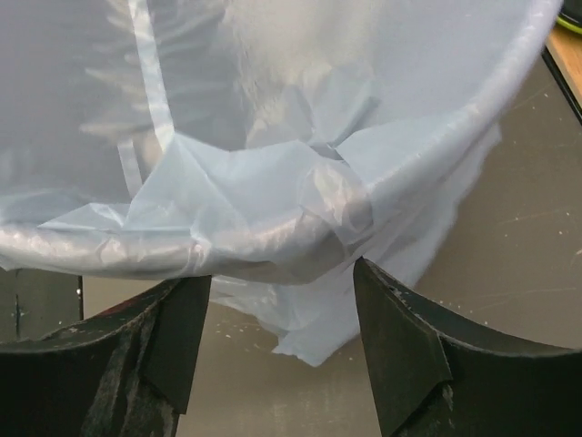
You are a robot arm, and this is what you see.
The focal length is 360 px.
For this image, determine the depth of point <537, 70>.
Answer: I'd say 385 mm.
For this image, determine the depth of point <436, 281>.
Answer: I'd say 341 mm.
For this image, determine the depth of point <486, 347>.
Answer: I'd say 68 mm.
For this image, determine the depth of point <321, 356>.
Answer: I'd say 316 mm.
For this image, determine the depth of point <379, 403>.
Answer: I'd say 113 mm.
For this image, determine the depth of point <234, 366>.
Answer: I'd say 332 mm.
